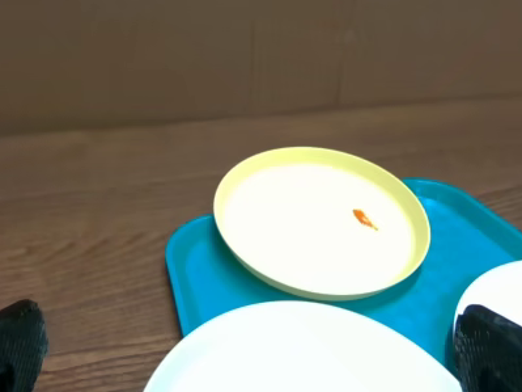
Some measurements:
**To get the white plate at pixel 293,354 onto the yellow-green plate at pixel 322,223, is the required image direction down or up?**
up

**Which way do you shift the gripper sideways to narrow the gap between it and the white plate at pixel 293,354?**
right

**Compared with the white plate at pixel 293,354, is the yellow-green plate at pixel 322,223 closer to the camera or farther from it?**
farther

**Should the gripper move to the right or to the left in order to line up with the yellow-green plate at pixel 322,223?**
right

